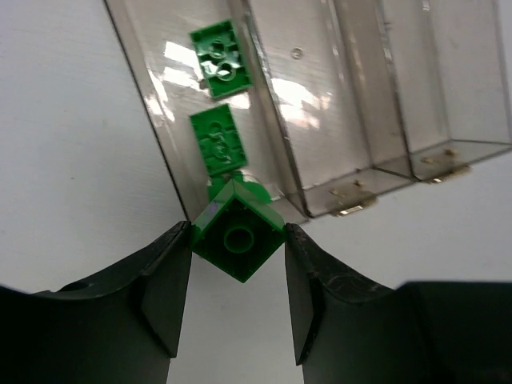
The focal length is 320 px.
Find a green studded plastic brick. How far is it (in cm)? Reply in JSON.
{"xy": [226, 75], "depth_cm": 23.6}
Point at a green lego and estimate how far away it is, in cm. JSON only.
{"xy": [214, 126], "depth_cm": 23.7}
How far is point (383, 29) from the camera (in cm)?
25.4
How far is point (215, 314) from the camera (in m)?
0.293
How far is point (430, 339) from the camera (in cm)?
3.5
